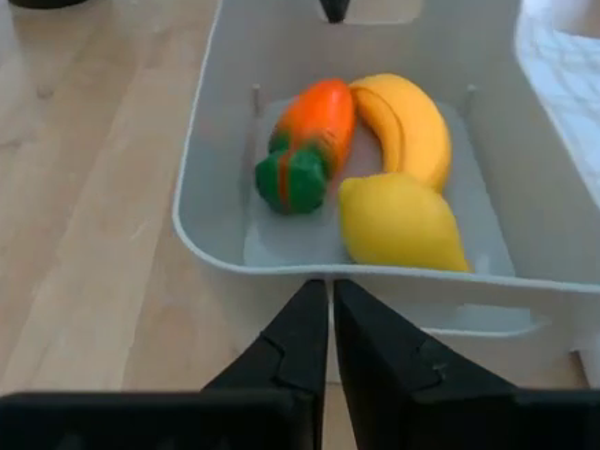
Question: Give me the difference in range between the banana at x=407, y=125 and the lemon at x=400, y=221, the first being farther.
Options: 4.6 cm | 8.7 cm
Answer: 4.6 cm

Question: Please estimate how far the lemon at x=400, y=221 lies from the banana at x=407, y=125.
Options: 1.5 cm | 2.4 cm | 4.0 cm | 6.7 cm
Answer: 6.7 cm

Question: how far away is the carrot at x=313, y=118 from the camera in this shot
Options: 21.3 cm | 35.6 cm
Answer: 21.3 cm

